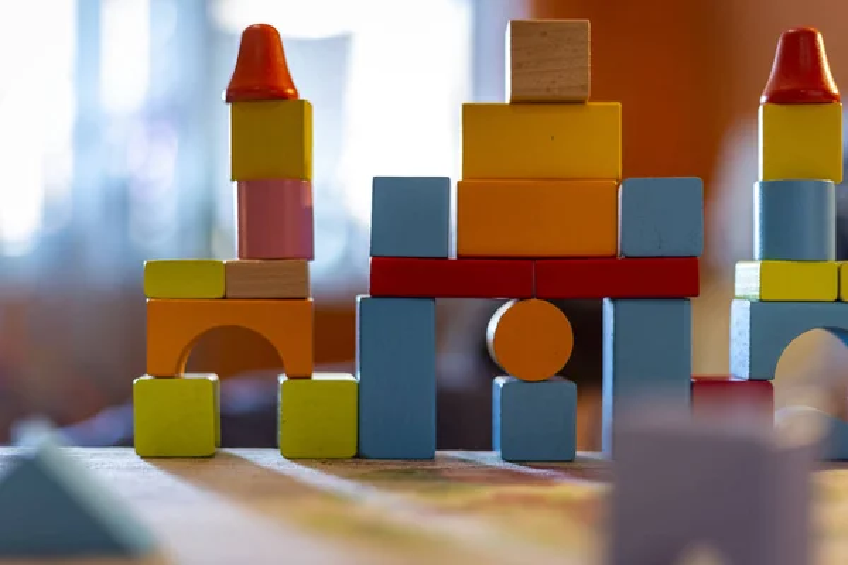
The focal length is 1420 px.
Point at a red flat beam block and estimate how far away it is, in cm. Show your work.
Position in the image: (618, 278)
Edge pixels: (536, 278), (697, 277)
Apparent span = sqrt((697 - 536)^2 + (278 - 277)^2) = 161 px
Real span: about 6.0 cm
Distance from the camera = focal length * real span / apparent span = 1420 * 6.0 / 161 = 52.9 cm
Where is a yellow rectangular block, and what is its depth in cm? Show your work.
Position in the image: (542, 140)
Edge pixels: (462, 141), (621, 140)
Apparent span = sqrt((621 - 462)^2 + (141 - 140)^2) = 159 px
Real span: about 6.0 cm
Distance from the camera = focal length * real span / apparent span = 1420 * 6.0 / 159 = 53.6 cm
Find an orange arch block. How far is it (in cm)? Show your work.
Position in the image: (228, 312)
Edge pixels: (147, 331), (313, 328)
Apparent span = sqrt((313 - 147)^2 + (331 - 328)^2) = 166 px
Real span: about 6.3 cm
Distance from the camera = focal length * real span / apparent span = 1420 * 6.3 / 166 = 53.9 cm
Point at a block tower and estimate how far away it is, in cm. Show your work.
Position in the image: (532, 262)
Edge pixels: (430, 456), (587, 24)
Apparent span = sqrt((587 - 430)^2 + (456 - 24)^2) = 460 px
Real span: about 17.3 cm
Distance from the camera = focal length * real span / apparent span = 1420 * 17.3 / 460 = 53.4 cm
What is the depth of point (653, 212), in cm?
52.9
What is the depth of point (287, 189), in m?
0.54
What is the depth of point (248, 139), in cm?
54.4
